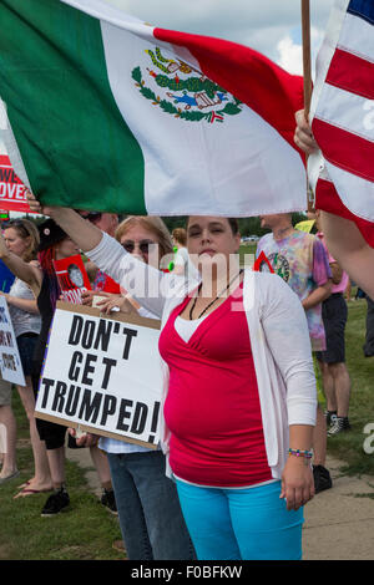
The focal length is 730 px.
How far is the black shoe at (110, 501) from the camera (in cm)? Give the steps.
Opposite edges: (109, 489), (114, 514)
Real span across the view ≈ 19.6 cm
Apparent span = √((114 − 109)² + (514 − 489)²) = 25 px
Depth = focal length × real span ÷ apparent span = 730 × 19.6 ÷ 25 = 572.3 cm
